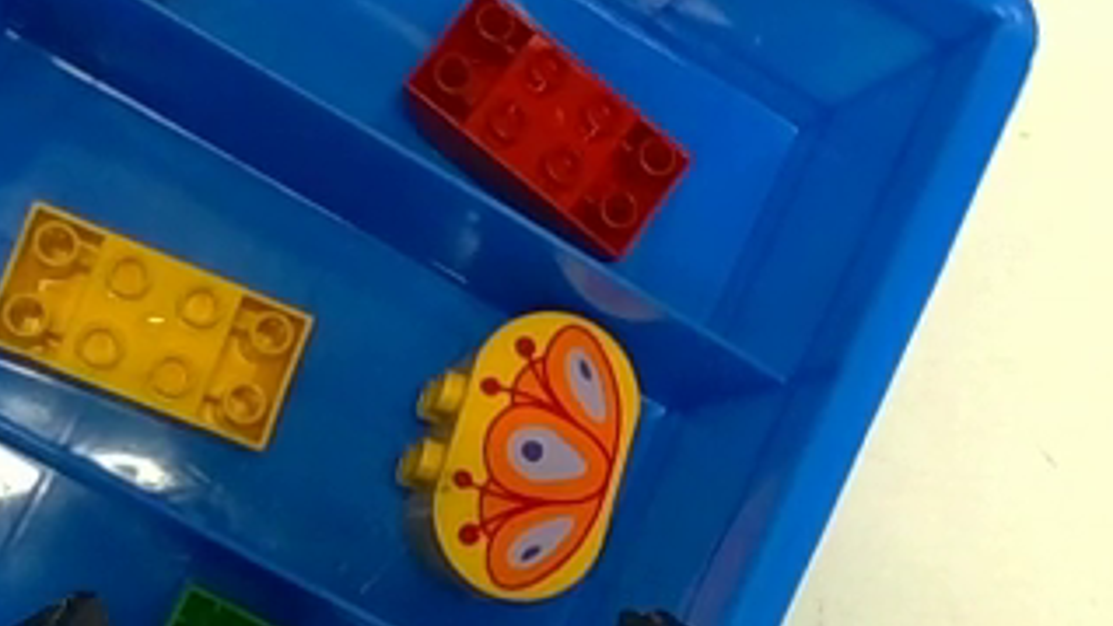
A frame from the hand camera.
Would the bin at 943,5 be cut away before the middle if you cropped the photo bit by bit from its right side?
yes
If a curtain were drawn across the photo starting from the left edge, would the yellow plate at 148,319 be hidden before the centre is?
yes
